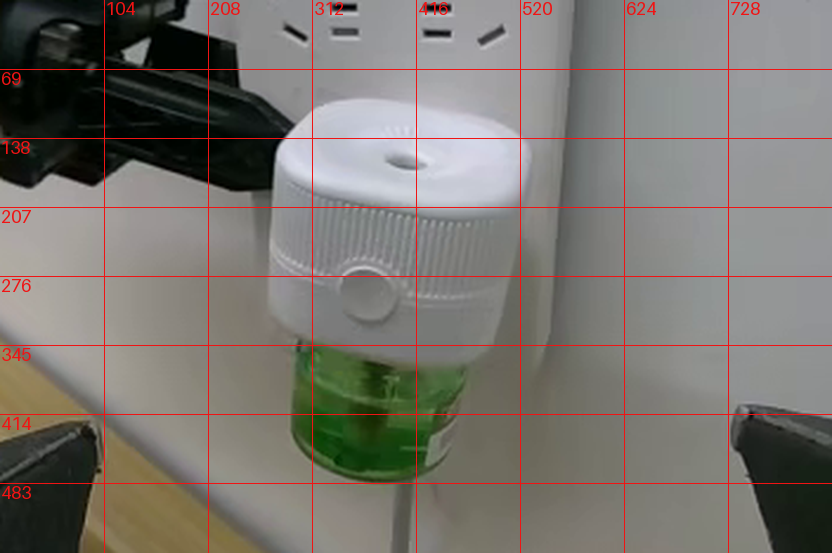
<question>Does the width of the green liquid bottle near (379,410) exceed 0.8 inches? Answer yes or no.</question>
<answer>Yes.</answer>
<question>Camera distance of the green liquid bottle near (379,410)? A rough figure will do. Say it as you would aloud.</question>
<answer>Nine inches.</answer>
